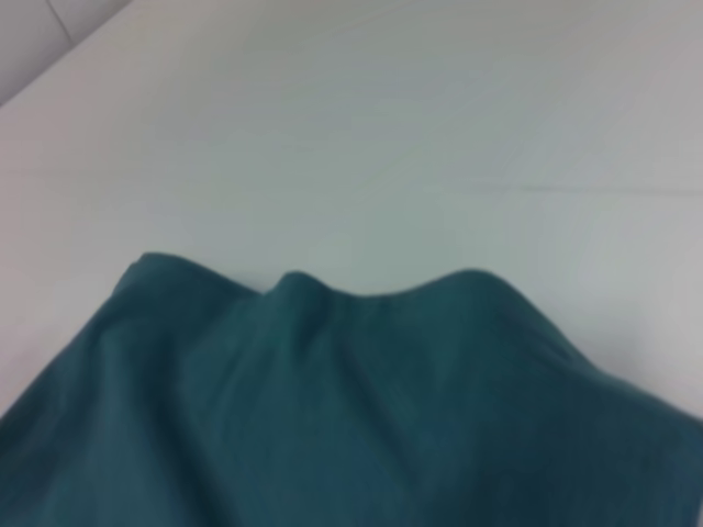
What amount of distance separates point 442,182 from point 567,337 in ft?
0.431

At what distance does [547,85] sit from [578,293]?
0.575 feet

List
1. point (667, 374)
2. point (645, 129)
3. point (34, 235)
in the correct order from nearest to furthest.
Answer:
point (667, 374) → point (645, 129) → point (34, 235)

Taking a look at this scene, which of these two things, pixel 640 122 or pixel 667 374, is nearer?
pixel 667 374

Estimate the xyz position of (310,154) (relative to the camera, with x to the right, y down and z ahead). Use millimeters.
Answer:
(-31, -73, 435)

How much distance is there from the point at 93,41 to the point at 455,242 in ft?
2.032

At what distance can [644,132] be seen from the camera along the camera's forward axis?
0.343 meters

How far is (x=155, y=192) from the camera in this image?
46.5 centimetres

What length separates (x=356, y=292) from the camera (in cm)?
32.4

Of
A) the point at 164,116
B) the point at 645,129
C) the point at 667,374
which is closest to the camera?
the point at 667,374

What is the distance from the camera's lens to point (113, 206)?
0.470 meters

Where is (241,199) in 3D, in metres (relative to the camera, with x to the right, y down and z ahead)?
(-0.074, -0.043, 0.423)

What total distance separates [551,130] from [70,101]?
0.484 meters

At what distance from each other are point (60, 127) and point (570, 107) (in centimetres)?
45.5

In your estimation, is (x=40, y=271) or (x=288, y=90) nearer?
(x=40, y=271)

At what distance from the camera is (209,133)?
0.506 metres

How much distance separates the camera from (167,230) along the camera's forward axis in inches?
16.70

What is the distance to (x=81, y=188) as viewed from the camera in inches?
20.03

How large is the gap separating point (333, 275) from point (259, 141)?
170 millimetres

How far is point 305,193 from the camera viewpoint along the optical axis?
0.403 metres

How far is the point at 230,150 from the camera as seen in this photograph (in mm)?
475

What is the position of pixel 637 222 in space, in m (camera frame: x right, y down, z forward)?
(0.125, -0.020, 0.299)

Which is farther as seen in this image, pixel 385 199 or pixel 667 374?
pixel 385 199
